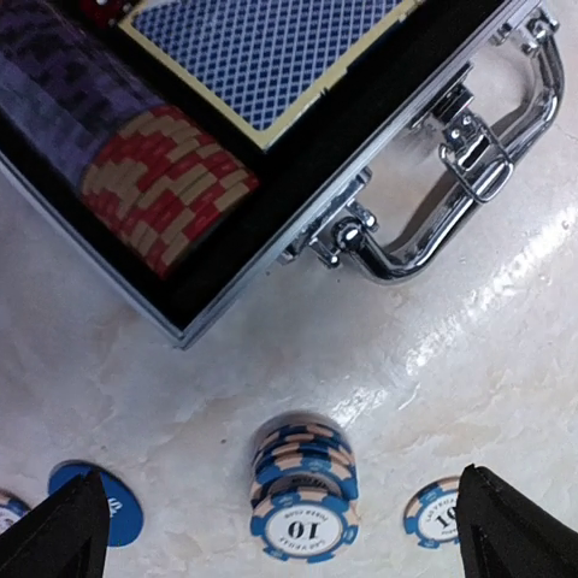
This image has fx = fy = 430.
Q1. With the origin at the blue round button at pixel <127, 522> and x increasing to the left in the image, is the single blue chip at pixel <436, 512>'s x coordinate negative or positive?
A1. negative

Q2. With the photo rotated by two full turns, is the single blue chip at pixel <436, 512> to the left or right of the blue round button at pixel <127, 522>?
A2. right

